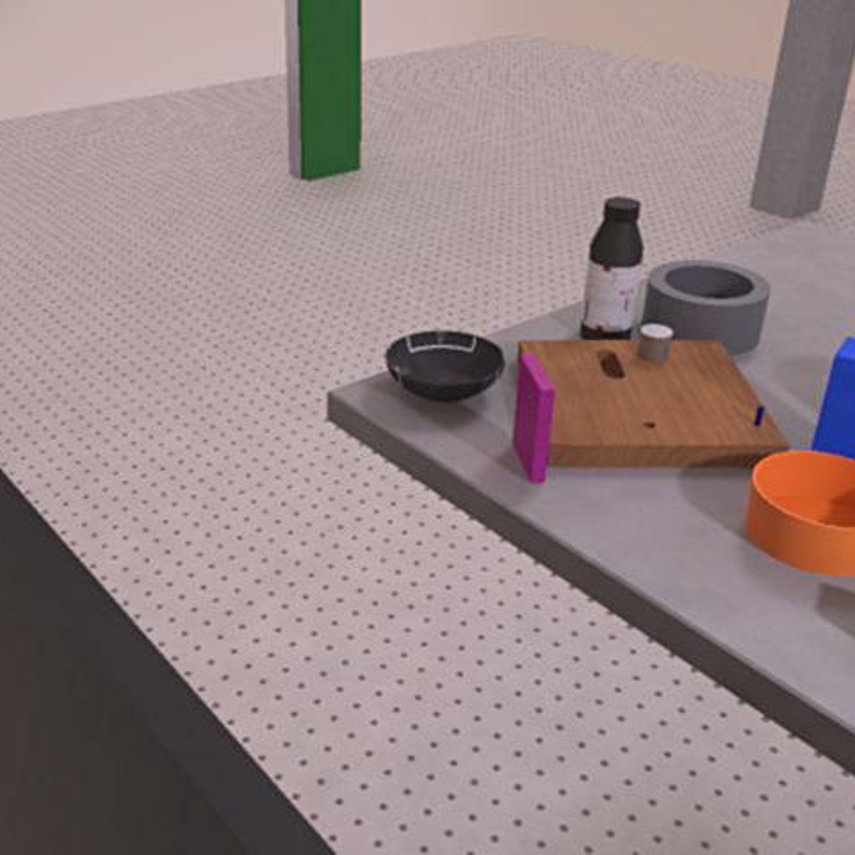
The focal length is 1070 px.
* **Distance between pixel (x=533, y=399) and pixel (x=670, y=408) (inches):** 5
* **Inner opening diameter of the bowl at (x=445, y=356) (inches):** 4
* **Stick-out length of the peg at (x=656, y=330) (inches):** 1
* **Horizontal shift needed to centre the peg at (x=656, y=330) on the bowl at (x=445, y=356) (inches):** 7
